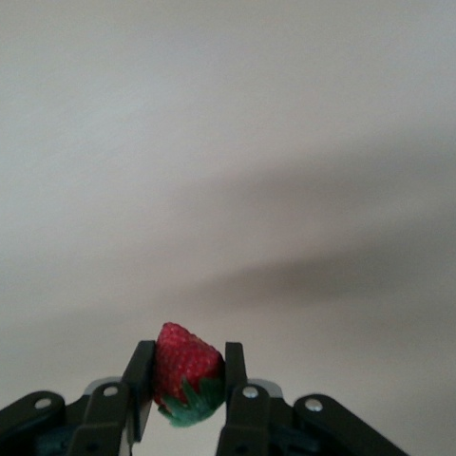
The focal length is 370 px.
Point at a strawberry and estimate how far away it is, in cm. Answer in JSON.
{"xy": [189, 366], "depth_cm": 13.3}
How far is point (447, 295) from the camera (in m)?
0.27
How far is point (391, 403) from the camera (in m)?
0.29
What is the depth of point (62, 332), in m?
0.30
